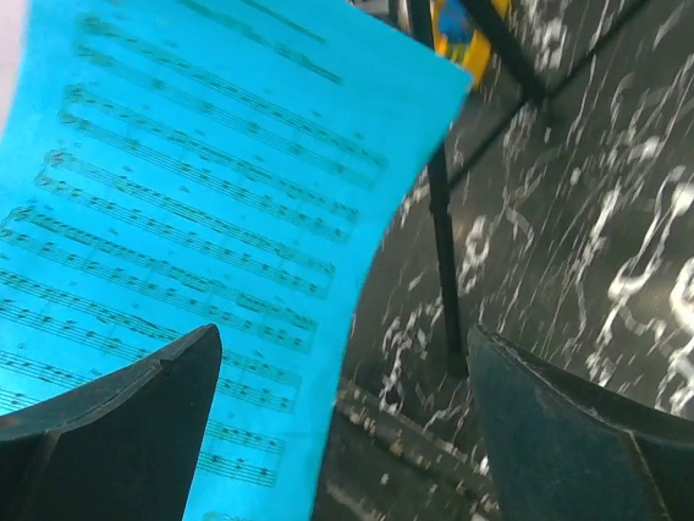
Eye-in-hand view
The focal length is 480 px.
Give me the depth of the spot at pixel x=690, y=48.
The spot at pixel x=690, y=48 sits about 36.7 centimeters away.
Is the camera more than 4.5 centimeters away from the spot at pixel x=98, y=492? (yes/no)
Yes.
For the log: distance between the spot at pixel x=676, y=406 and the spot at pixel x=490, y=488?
Best guess: 15.3 centimeters.
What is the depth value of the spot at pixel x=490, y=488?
Approximately 38.7 centimeters.
